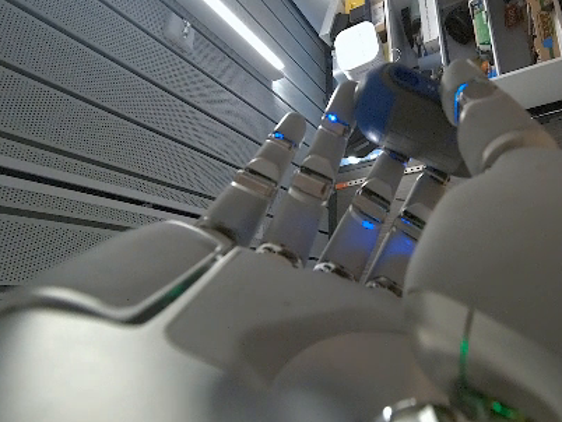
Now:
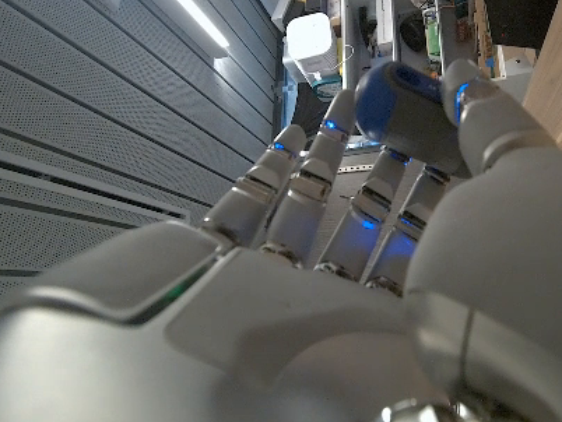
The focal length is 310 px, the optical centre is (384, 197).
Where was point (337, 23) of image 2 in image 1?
[382, 28]
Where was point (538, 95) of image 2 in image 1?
out of view
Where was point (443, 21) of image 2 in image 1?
[492, 8]
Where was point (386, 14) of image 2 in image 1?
[430, 11]
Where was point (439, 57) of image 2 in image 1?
[490, 46]
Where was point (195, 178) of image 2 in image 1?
hidden
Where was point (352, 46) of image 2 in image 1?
[399, 49]
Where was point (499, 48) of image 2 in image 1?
[558, 25]
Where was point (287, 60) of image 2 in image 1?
[336, 72]
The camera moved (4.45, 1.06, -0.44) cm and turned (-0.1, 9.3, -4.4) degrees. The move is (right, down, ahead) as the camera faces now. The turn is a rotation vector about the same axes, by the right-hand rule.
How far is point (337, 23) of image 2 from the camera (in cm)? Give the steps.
Match in image 1: (382, 28)
Lens distortion: small, but non-square pixels can throw off triangulation
Depth: about 220.6 cm
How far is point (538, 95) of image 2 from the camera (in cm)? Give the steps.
Match in image 1: out of view, so can't triangulate
Depth: about 63.2 cm
